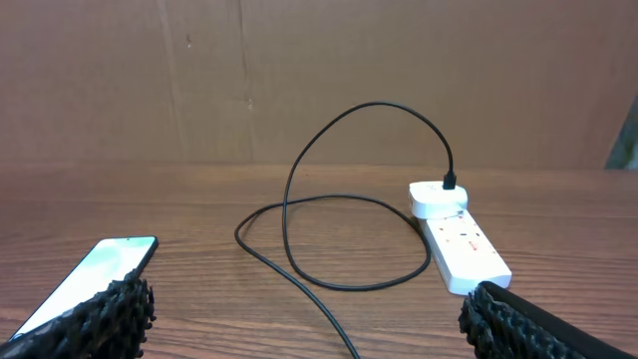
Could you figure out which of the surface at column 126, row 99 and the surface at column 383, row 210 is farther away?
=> The more distant is the surface at column 126, row 99.
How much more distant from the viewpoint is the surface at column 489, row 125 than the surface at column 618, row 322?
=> Estimated 11.4 inches.
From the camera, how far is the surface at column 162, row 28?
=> I'd say 22.0 inches.
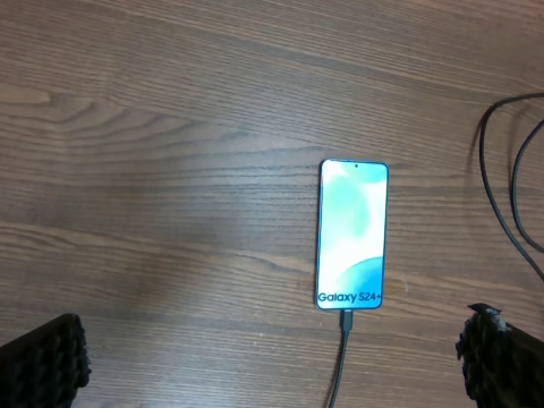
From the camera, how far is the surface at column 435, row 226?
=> I'd say 16.6 inches.
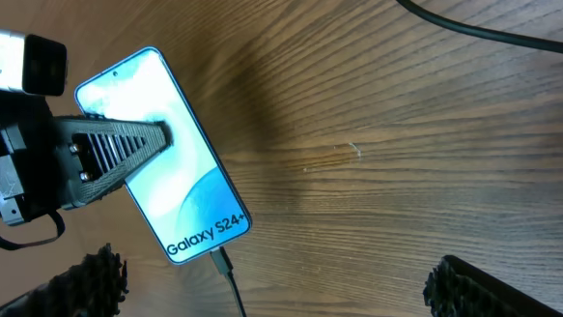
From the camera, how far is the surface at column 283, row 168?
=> I'd say 12.6 inches.
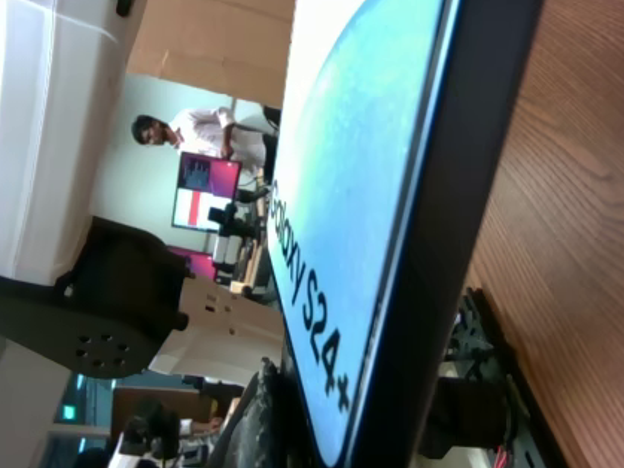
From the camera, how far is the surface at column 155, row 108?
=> I'd say 166.9 inches.
